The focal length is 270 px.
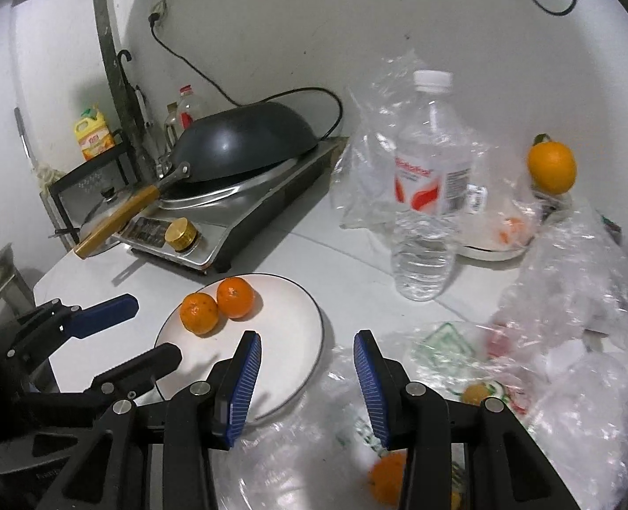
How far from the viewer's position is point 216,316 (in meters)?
0.264

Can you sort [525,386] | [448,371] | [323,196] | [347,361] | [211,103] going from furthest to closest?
[211,103], [323,196], [347,361], [448,371], [525,386]

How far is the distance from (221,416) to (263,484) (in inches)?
6.05

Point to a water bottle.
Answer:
(430, 185)

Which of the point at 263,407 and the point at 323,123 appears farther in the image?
the point at 323,123

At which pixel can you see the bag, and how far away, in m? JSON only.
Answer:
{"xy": [310, 470], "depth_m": 0.157}

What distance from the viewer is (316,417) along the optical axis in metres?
0.194

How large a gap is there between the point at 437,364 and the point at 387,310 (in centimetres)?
8.6

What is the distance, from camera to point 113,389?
88 millimetres

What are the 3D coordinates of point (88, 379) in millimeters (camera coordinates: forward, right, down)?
(233, -294, 160)

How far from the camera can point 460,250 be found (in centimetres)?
29.5

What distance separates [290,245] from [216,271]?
113 millimetres

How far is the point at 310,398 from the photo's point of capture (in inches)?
8.19

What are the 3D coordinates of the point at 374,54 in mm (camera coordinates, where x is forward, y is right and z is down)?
(419, 121, -398)

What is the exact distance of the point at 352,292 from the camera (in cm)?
30.5

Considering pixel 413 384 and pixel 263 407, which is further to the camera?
pixel 263 407

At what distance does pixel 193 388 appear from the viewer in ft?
0.239

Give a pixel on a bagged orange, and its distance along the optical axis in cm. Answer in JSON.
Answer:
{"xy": [385, 480], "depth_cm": 12.2}

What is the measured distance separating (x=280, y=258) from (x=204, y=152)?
0.220 metres

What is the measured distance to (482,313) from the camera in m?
0.248
